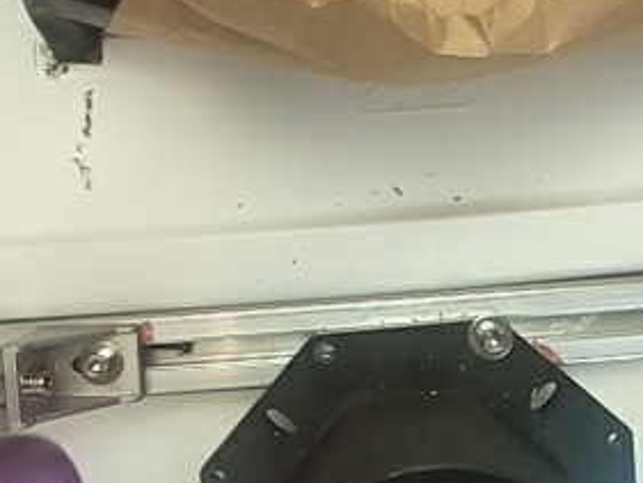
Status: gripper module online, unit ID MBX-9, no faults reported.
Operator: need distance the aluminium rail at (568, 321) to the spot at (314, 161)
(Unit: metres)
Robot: About 0.110 m
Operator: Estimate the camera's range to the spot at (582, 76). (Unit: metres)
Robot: About 0.273 m
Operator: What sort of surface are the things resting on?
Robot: They are on a white, smooth surface with dark specks and marks on it.
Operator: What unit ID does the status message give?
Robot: The unit ID is MBX-9.
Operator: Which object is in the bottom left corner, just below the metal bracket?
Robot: A rounded purple object
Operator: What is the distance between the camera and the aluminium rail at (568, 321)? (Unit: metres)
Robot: About 0.274 m
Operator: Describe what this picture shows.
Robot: A silvery metal rail with a corner bracket and a black angular plate attached lies across a white surface, with crumpled brown paper at the top and part of a purple object at the lower left.
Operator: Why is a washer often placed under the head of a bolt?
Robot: A washer spreads the bolt's clamping force over a wider area and helps protect the surface.
